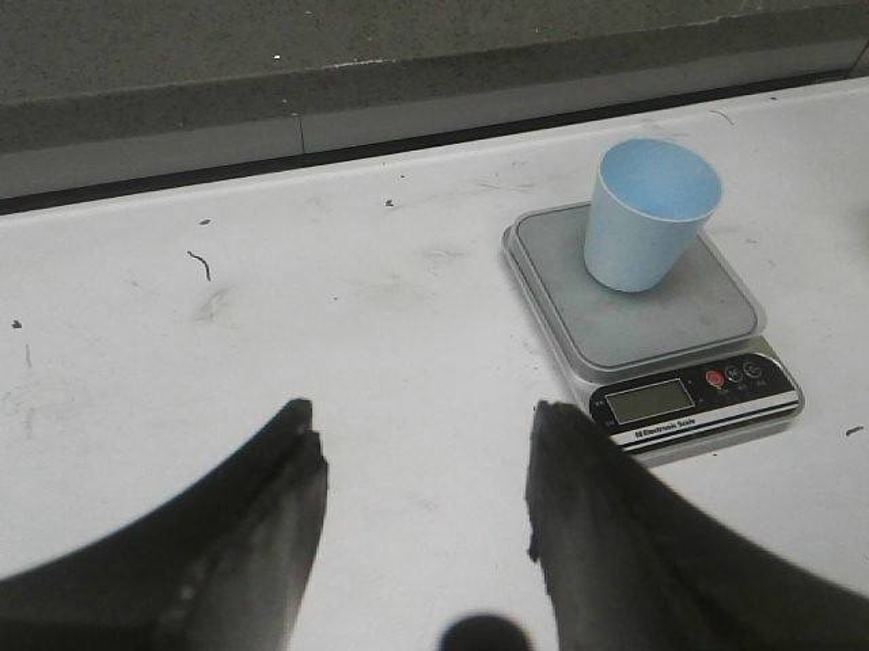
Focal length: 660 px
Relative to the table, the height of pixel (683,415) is 0.021 m.
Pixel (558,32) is 0.095 m above the table.
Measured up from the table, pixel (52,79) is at 0.097 m.
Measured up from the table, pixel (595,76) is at 0.052 m.
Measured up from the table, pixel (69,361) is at 0.000 m.
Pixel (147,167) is 0.018 m above the table.
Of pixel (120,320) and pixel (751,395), pixel (751,395) is higher.
